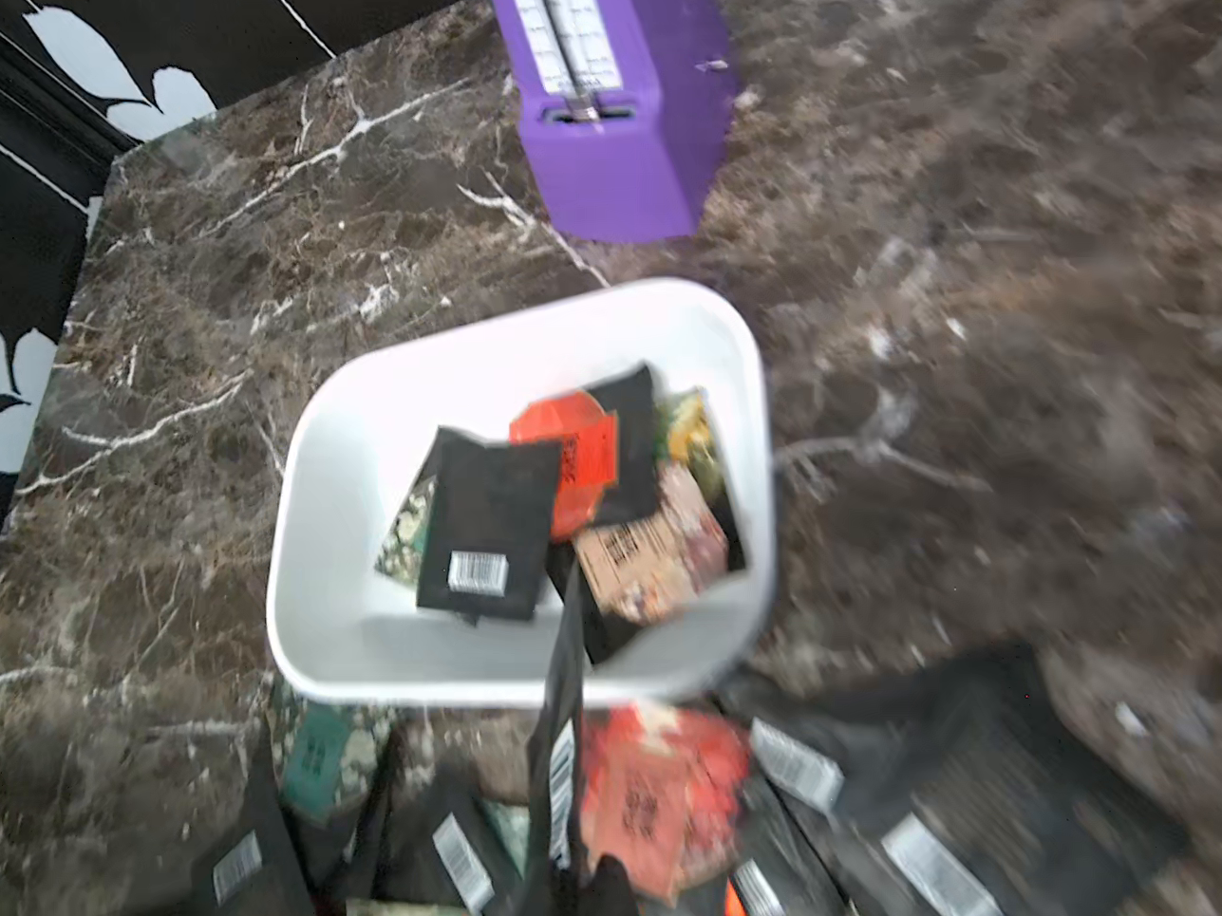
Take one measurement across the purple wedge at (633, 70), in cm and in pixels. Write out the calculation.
Actual size ~ 11.2 cm
Endpoints: (520, 97), (727, 48)
Apparent size = sqrt((727 - 520)**2 + (97 - 48)**2) = 213 px
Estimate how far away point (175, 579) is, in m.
0.452
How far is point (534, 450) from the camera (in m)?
0.335
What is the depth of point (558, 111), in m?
0.323
